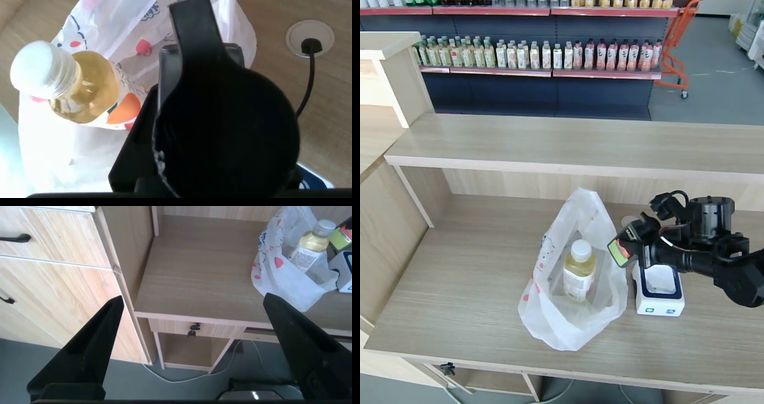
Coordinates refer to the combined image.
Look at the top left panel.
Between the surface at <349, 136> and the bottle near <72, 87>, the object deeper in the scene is the surface at <349, 136>.
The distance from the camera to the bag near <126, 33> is 0.22 m.
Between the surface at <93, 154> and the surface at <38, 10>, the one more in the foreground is the surface at <93, 154>.
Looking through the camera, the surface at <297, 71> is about 0.24 m away.
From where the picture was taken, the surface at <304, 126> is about 0.22 m away.
